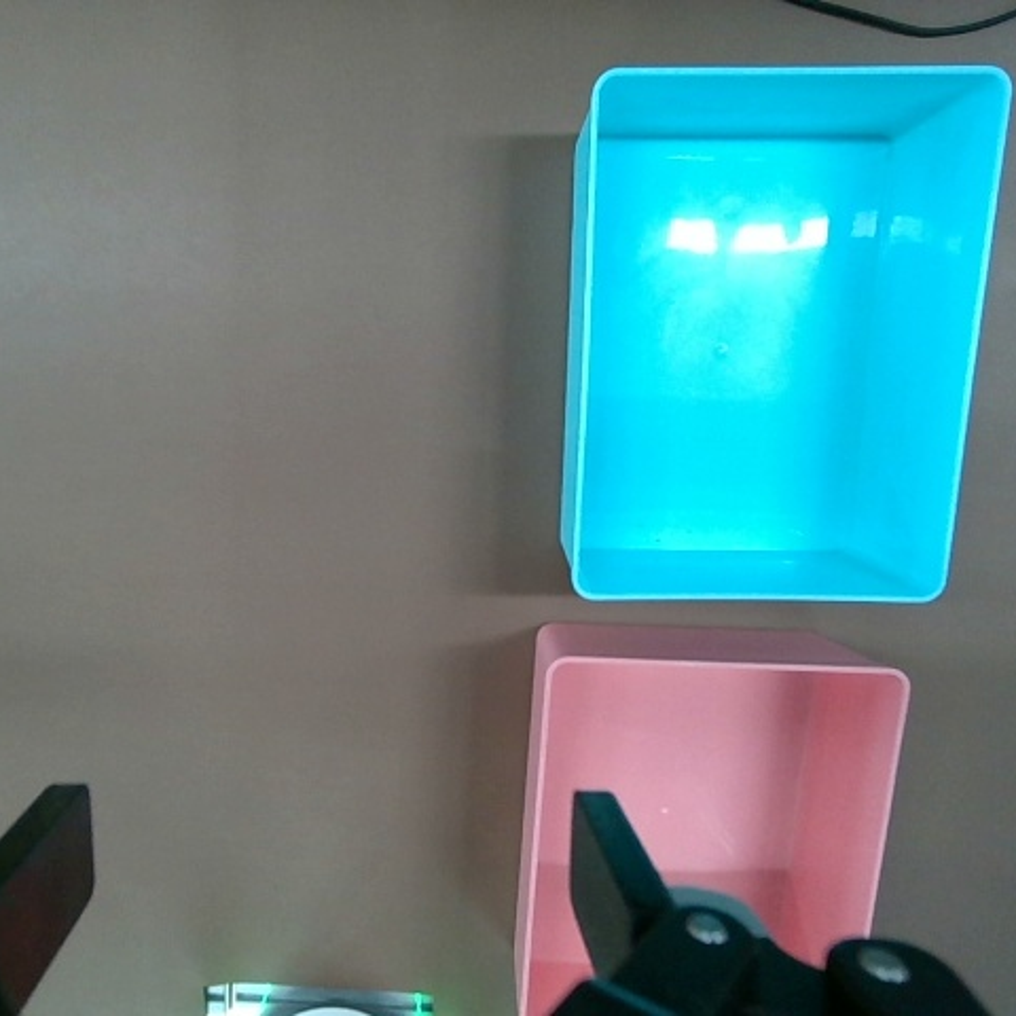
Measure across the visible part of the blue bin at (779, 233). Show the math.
Actual size ≈ 32.5 cm
Edge pixels: (774, 598), (795, 68)
Size in pixels = √((795 − 774)² + (598 − 68)²) = 530 px
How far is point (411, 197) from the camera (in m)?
0.580
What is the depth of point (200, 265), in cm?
59.3
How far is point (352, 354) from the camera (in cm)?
60.2
